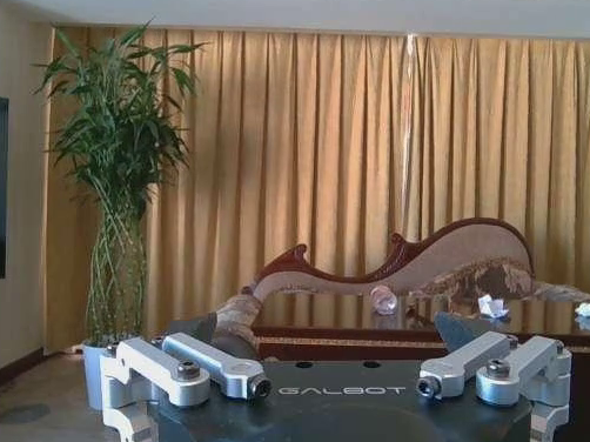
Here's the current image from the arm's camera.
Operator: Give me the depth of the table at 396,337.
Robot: 1124 millimetres
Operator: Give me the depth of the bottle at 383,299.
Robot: 1269 millimetres
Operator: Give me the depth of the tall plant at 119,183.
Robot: 2568 millimetres
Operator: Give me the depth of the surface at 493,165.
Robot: 3287 millimetres
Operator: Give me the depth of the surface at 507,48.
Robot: 3281 millimetres
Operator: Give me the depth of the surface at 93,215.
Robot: 3335 millimetres
